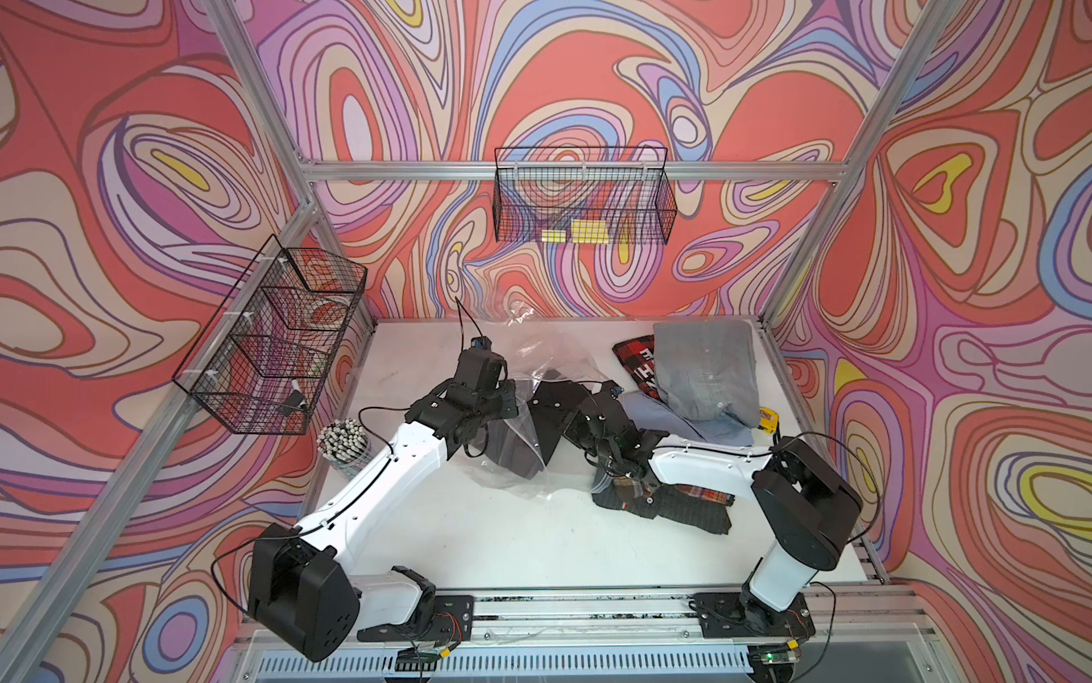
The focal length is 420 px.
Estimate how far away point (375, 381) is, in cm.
109.3
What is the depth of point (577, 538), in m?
0.846
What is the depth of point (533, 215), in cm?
102.7
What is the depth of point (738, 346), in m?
1.045
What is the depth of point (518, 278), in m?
1.159
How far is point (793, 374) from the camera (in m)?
1.159
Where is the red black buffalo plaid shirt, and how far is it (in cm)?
(637, 356), 108.8 cm
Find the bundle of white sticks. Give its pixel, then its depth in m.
(345, 440), 0.769 m
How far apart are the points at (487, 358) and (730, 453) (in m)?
0.355
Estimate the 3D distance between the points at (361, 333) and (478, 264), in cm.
42.4
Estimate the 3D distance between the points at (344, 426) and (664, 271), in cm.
87.9
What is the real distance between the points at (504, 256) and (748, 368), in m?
0.684
